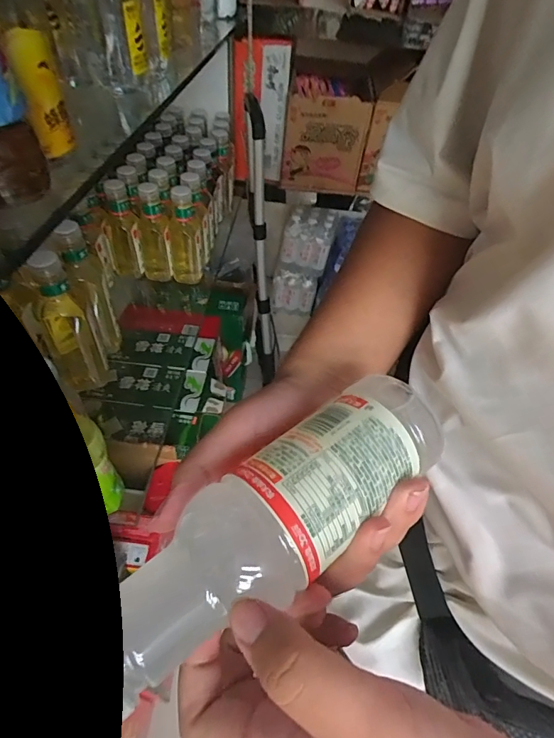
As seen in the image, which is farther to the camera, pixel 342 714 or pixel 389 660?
pixel 389 660

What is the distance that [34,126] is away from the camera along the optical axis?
12.67 inches

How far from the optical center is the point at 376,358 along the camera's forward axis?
288 millimetres

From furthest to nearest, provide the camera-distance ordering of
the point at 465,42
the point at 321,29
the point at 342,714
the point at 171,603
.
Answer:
the point at 321,29 > the point at 465,42 > the point at 171,603 > the point at 342,714

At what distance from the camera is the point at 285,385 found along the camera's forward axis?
247mm

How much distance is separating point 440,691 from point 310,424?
242 mm

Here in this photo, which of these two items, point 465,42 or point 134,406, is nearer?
point 465,42

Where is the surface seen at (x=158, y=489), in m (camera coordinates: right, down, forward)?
(-0.238, 0.244, 0.835)

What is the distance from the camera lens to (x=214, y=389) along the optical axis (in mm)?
1015

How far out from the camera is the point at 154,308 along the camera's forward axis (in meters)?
1.17

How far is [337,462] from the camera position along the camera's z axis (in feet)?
0.63

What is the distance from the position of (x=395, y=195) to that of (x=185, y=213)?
63.2cm

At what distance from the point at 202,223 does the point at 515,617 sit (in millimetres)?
871

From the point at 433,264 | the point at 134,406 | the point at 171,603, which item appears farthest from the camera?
the point at 134,406

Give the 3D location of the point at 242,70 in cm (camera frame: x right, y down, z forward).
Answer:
(-8.8, -76.7, 106.4)

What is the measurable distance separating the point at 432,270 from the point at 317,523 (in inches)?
8.23

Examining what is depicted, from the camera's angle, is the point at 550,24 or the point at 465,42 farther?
the point at 465,42

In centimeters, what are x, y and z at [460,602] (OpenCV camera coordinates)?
(12.2, 15.6, 27.6)

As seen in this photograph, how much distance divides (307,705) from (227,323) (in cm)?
111.0

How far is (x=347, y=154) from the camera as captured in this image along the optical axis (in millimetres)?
1165

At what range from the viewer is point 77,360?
0.73 metres

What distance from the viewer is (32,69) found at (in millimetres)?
312

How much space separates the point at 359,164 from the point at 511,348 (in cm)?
114.1
